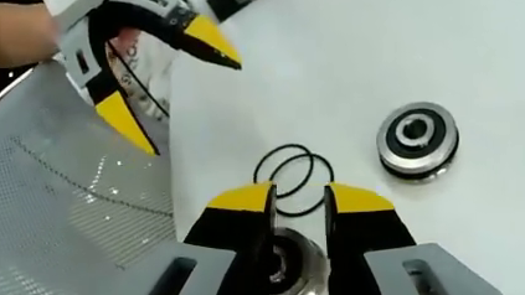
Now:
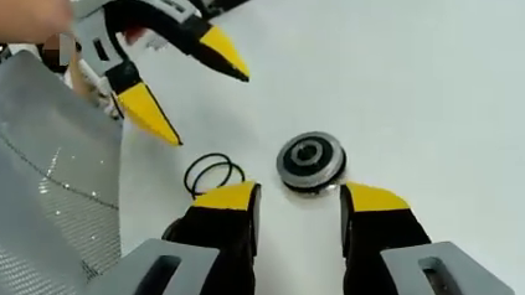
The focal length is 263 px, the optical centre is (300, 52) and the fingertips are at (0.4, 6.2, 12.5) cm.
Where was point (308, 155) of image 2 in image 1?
[415, 133]
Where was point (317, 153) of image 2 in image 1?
[427, 129]
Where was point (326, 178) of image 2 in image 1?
[440, 160]
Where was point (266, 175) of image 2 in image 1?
[359, 161]
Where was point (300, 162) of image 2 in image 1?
[408, 142]
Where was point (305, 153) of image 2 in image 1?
[412, 130]
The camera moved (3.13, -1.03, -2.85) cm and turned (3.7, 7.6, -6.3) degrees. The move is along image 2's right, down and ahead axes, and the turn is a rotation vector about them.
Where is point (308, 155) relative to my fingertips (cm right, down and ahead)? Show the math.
In image 1: (415, 133)
Lens distortion: too large to triangulate
Depth ≈ 15.2 cm
Right of the camera ≈ 0.5 cm
Down from the camera ≈ 6.3 cm
From the fingertips = (right, down, depth) - fingertips = (0.5, 6.3, 15.2) - (0.4, 6.2, 12.5) = (0.1, 0.1, 2.7) cm
Would closing now pinch that exact spot? no
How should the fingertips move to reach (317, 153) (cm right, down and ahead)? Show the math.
In image 1: (427, 129)
Lens distortion: too large to triangulate
Depth ≈ 14.8 cm
Right of the camera ≈ 1.0 cm
Down from the camera ≈ 6.0 cm
From the fingertips = (right, down, depth) - fingertips = (1.0, 6.0, 14.8) - (0.4, 6.2, 12.5) = (0.6, -0.2, 2.3) cm
Would closing now pinch that exact spot? no
